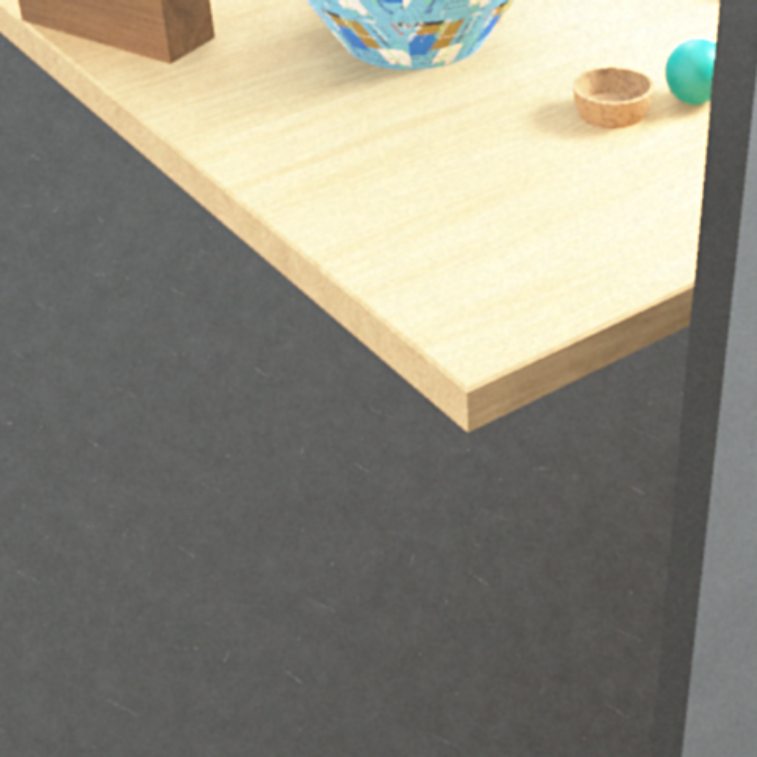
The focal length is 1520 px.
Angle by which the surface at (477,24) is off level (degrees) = 56
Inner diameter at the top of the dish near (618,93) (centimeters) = 5
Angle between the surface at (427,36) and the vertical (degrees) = 33
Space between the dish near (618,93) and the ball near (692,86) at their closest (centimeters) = 1
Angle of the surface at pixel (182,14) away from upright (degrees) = 0
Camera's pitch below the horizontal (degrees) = 38
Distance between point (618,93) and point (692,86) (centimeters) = 5
